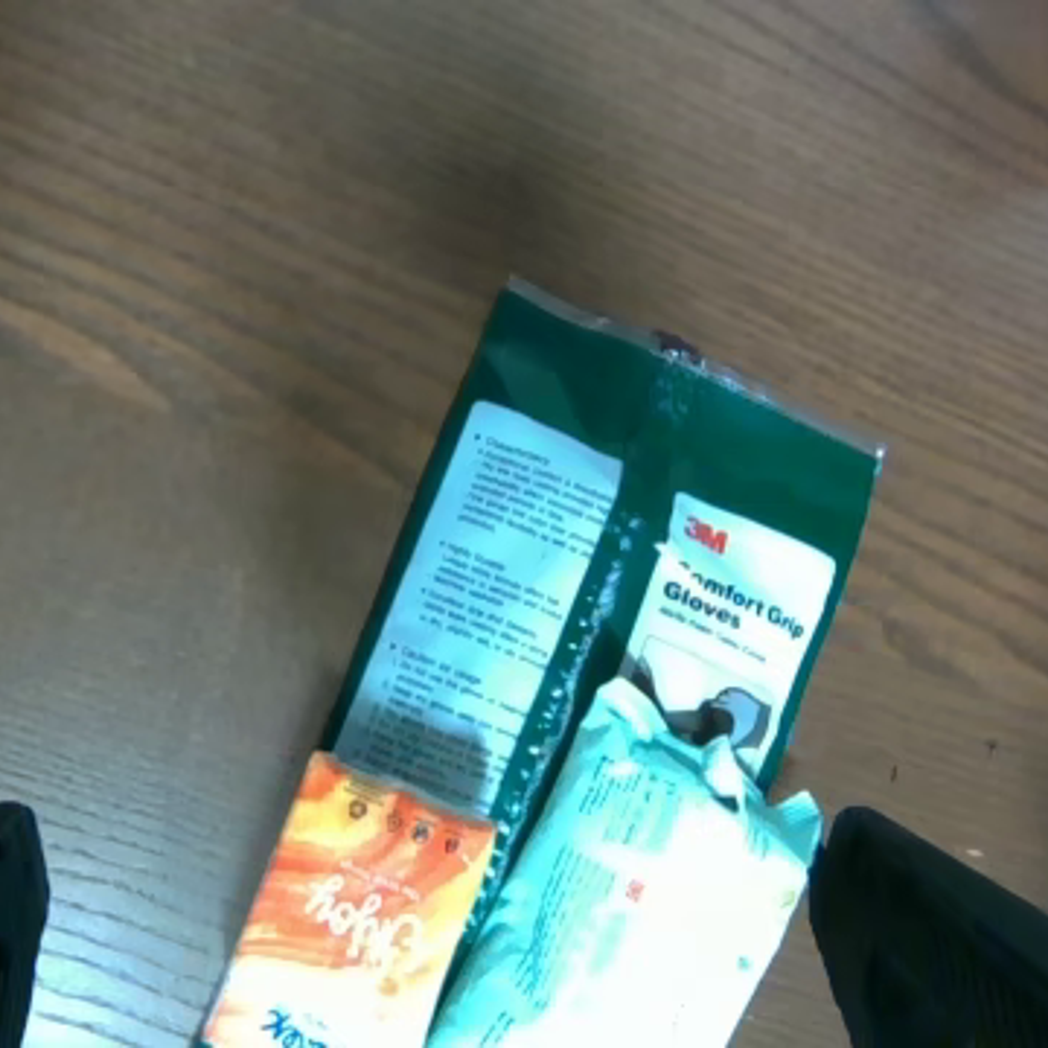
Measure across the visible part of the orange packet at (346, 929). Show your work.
Actual size ≈ 5.1 cm
Edges: (256, 894), (446, 969)
Size in the image = √((446 - 256)² + (969 - 894)²) = 204 px
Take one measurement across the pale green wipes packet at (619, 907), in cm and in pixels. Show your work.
Actual size ≈ 7.3 cm
Edges: (518, 858), (758, 976)
Size in the image = √((758 - 518)² + (976 - 858)²) = 267 px
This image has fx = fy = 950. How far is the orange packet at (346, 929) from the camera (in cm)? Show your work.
Distance = focal length · actual size / size in the image = 950 · 5.1 / 204 = 23.8 cm
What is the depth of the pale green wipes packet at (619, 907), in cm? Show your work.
Distance = focal length · actual size / size in the image = 950 · 7.3 / 267 = 26.0 cm
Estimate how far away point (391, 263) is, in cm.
30.1
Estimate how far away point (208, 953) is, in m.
0.264
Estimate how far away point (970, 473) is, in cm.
32.7
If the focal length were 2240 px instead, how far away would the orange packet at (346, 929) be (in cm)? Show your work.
Distance = focal length · actual size / size in the image = 2240 · 5.1 / 204 = 56.0 cm
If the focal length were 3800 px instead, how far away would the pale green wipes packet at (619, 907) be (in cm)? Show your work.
Distance = focal length · actual size / size in the image = 3800 · 7.3 / 267 = 103.9 cm
